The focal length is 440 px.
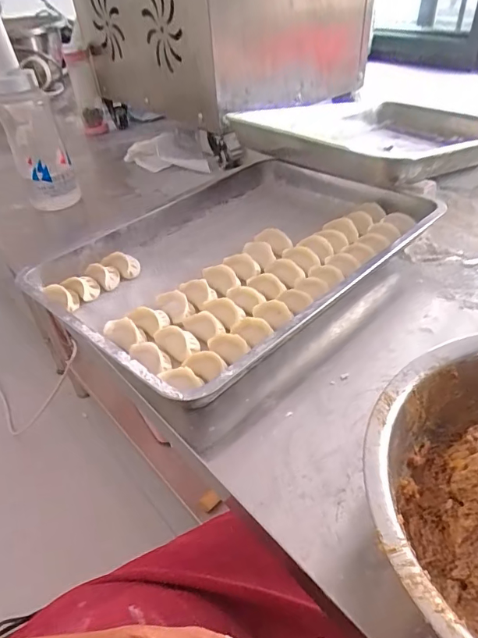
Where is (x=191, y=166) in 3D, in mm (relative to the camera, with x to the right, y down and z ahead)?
(-95, -294, 930)

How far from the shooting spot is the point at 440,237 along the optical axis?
63.7 centimetres

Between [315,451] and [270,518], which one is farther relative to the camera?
[315,451]

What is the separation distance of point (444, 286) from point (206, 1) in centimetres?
56.5

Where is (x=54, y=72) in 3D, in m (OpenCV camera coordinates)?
(-0.697, -0.913, 1.816)

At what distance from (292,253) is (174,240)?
0.663 ft

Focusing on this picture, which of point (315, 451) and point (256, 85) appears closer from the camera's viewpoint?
point (315, 451)

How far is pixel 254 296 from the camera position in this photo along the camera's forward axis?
537mm

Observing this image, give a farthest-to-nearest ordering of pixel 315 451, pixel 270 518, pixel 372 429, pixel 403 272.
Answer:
pixel 403 272
pixel 315 451
pixel 270 518
pixel 372 429

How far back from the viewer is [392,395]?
312 millimetres

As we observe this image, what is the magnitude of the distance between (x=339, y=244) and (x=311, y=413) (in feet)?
0.896

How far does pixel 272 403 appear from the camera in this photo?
0.427 meters

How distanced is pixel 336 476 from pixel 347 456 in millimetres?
23

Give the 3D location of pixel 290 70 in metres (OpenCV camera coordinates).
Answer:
(0.094, -0.446, 0.887)

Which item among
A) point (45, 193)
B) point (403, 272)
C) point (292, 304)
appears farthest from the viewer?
point (45, 193)

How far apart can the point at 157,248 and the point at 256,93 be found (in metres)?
0.372

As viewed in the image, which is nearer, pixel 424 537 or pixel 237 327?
pixel 424 537

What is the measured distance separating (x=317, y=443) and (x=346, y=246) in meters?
0.298

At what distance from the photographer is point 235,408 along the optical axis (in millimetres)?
423

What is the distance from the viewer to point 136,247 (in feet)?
2.191

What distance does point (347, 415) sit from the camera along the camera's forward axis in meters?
0.406

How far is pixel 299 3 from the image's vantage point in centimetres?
88.2

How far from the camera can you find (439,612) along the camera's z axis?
0.657 ft
